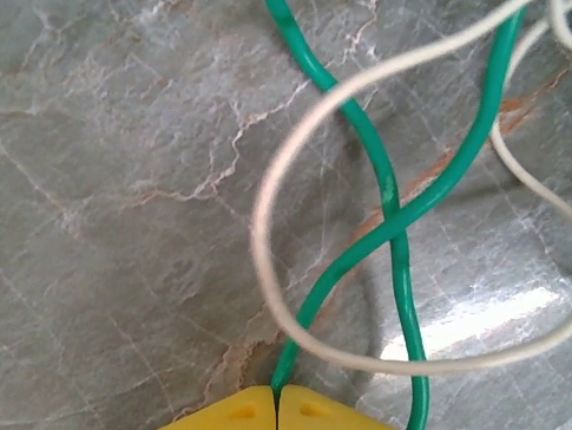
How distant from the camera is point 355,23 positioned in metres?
0.086

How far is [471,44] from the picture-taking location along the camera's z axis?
88mm

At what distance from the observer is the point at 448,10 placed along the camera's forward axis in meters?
0.087

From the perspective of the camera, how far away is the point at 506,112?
0.090 meters

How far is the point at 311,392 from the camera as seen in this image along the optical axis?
86 mm

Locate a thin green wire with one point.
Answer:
[408, 321]

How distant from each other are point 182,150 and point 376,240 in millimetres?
39

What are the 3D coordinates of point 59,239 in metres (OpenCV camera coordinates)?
(-0.042, 0.005, 0.085)

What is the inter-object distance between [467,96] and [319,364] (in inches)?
2.33

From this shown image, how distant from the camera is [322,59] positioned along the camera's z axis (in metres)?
0.086

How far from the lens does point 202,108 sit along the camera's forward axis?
0.085 meters

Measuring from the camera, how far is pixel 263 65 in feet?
0.278

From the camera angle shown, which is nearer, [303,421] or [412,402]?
[303,421]

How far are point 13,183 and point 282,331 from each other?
57 mm

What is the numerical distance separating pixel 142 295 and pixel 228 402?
2.6cm

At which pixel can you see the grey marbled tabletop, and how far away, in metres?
(77, 191), 0.084 metres

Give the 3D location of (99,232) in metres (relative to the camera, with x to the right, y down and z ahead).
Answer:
(-0.035, 0.003, 0.085)
